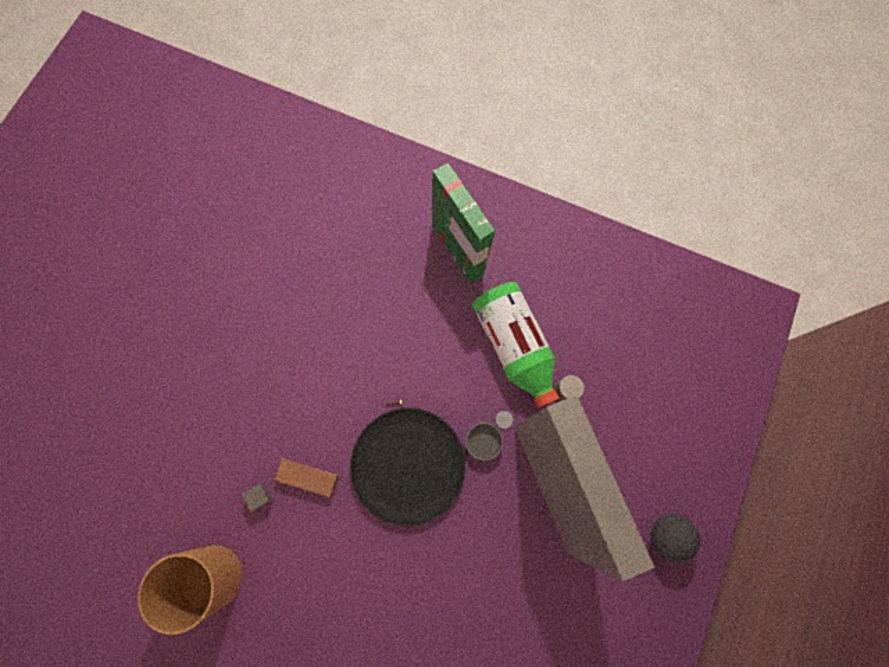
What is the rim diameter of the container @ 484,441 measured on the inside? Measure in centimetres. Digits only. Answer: 4.5
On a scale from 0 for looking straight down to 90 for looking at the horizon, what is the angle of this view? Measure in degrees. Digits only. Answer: 15
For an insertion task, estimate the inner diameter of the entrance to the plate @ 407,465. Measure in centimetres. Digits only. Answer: 14.3
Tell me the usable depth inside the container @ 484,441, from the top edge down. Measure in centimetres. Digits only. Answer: 1.5
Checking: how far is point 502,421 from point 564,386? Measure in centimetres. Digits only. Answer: 9.5
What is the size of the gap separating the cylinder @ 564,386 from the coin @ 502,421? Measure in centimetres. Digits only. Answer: 6.5
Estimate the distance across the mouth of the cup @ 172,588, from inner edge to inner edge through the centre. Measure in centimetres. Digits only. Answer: 7.4
